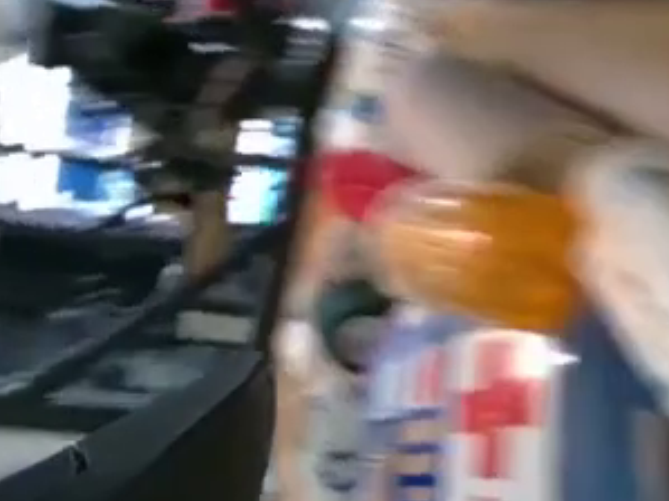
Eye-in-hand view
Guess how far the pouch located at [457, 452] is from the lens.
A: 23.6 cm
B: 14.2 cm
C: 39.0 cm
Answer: A
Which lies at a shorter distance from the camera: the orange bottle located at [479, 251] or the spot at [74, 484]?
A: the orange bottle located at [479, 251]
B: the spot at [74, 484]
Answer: B
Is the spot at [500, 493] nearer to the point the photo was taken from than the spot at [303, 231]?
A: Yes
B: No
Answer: A
